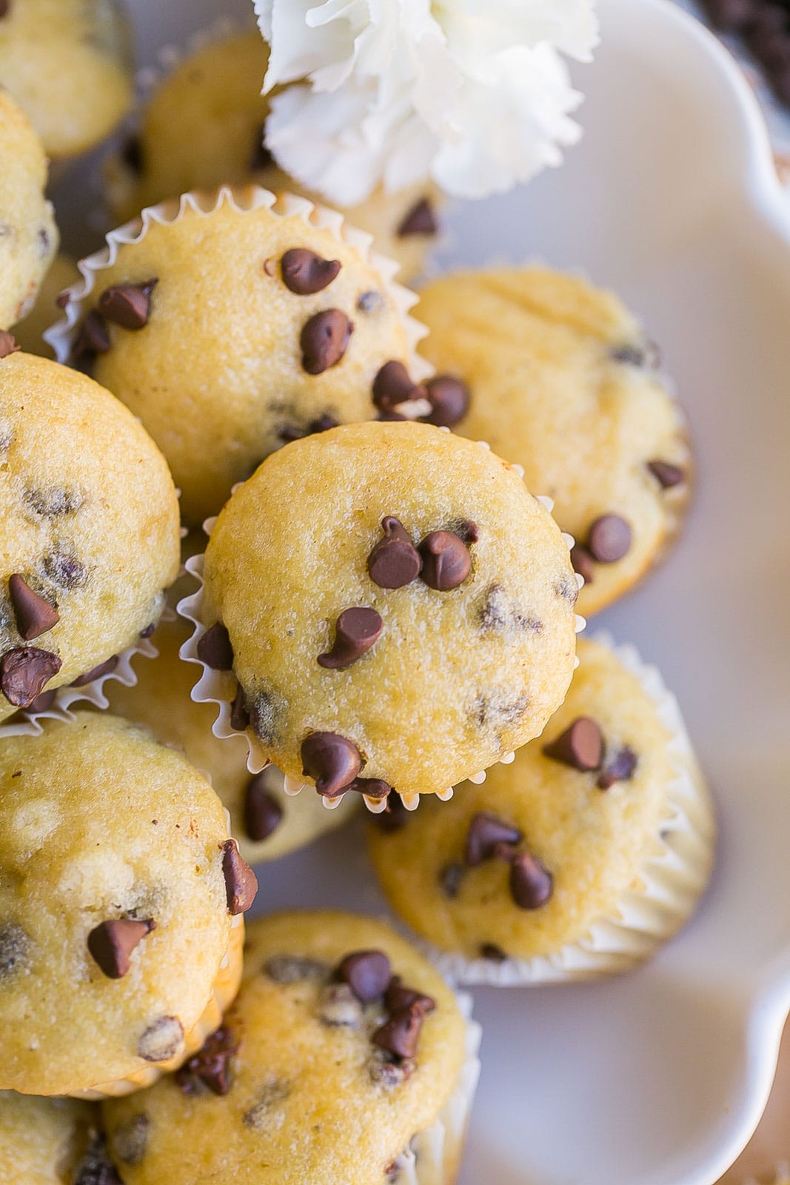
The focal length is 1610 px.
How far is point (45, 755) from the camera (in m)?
0.20
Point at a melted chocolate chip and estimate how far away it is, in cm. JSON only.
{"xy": [331, 762], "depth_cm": 18.3}
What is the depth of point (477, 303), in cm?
24.7
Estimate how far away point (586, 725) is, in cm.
22.4
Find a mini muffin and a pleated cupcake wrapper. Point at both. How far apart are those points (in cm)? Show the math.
Mini muffin: at (385, 612), depth ≈ 18.6 cm
Pleated cupcake wrapper: at (226, 687), depth ≈ 20.0 cm
Gap across the image ≈ 2.2 cm
Depth gap = 20.0 − 18.6 = 1.4 cm
Distance = √(gap across the image² + depth gap²) = √(2.2² + 1.4²) = 2.6 cm
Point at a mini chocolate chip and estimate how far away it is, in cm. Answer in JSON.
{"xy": [393, 557], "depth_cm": 18.2}
